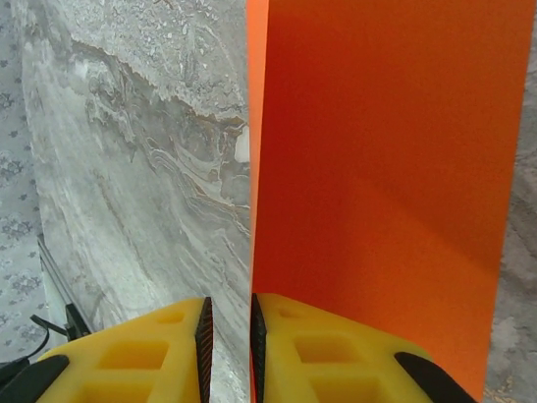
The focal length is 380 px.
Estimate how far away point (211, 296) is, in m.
0.216
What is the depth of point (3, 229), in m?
0.673
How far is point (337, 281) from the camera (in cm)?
13.0
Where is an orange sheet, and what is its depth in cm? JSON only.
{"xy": [388, 81], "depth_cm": 10.4}
